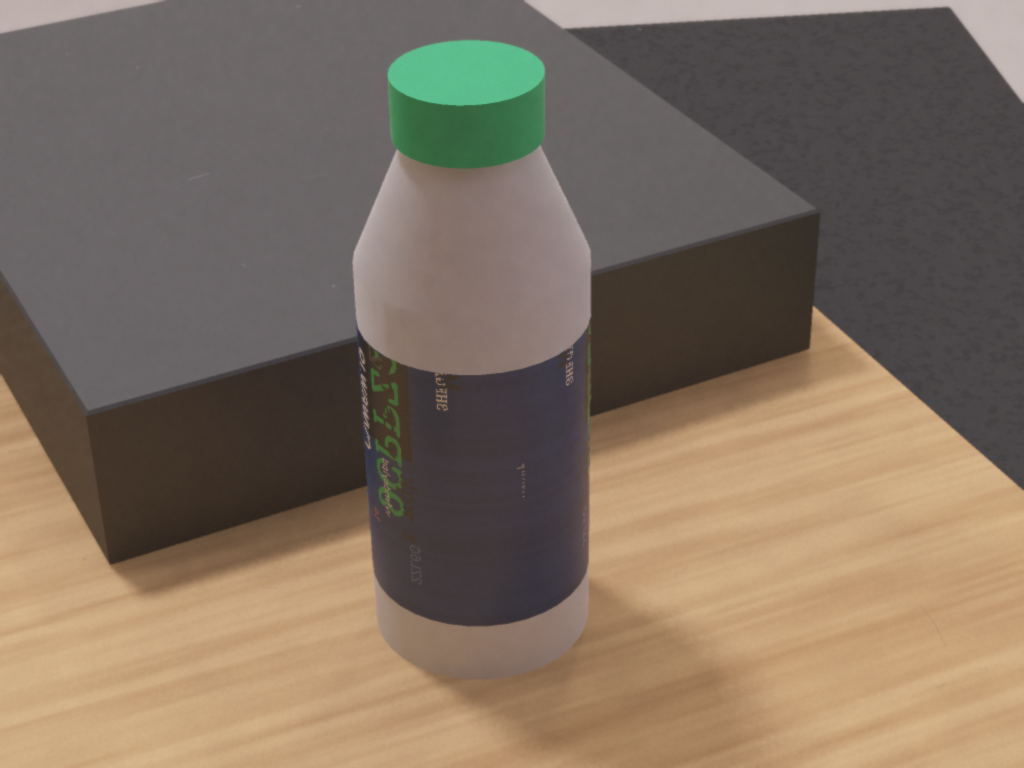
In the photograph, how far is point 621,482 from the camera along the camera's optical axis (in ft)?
1.611

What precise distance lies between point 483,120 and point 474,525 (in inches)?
3.44

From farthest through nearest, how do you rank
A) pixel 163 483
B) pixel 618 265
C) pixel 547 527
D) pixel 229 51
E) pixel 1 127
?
pixel 229 51, pixel 1 127, pixel 618 265, pixel 163 483, pixel 547 527

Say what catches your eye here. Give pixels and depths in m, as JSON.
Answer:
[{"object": "bottle", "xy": [475, 371], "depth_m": 0.388}]

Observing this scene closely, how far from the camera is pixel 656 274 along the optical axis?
50.1 cm

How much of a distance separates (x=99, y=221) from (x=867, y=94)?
287 mm

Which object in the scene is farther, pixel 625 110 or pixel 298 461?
pixel 625 110

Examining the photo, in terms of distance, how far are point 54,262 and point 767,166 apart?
0.243 meters

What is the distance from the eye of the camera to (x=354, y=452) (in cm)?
48.3

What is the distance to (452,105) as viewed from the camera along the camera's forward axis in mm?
367

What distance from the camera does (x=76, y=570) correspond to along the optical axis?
0.465 metres

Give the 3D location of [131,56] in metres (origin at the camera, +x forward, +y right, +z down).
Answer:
(0.607, -0.116, -0.100)

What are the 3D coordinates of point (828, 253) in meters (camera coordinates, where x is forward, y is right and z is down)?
(0.588, 0.094, -0.039)

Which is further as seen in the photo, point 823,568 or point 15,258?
point 15,258

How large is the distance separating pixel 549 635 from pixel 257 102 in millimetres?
216

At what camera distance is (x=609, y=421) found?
51.4 centimetres

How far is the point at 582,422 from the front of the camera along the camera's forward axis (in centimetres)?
41.2

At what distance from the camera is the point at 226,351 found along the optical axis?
1.519 feet
